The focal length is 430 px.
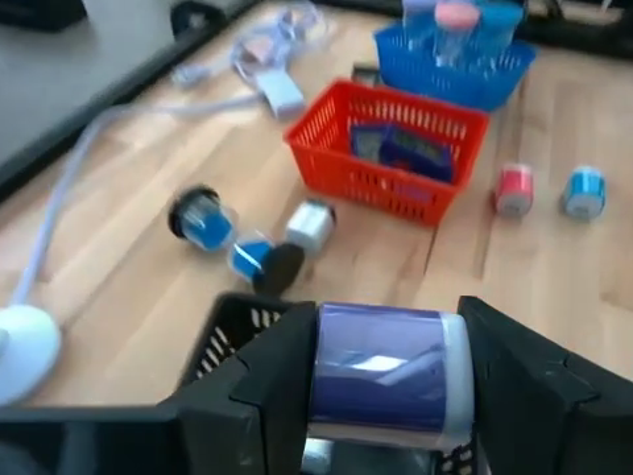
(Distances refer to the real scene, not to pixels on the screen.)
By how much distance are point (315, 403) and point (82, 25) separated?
3.22 meters

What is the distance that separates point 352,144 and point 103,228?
22.7 cm

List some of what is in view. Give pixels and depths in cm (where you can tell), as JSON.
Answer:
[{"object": "purple block", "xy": [379, 363], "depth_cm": 9.0}, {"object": "black tray", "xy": [230, 346]}]

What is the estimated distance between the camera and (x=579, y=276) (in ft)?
1.06

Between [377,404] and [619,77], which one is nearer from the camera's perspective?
[377,404]

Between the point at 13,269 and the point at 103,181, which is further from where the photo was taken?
the point at 103,181

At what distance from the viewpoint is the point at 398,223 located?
1.198 feet

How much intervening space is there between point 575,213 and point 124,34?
9.315ft

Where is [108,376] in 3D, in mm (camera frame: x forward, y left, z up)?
(286, 134, -90)

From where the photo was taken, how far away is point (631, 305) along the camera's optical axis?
30.3cm

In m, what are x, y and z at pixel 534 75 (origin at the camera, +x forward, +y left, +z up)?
(0.527, -0.280, 0.208)

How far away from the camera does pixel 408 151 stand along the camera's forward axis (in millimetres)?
364

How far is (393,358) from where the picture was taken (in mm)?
91

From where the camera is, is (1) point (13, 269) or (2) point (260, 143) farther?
(2) point (260, 143)

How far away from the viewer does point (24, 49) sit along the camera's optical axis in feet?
8.15

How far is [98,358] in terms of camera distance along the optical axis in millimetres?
294

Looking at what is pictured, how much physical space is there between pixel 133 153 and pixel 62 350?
0.21 metres

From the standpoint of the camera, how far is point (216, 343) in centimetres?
25.2
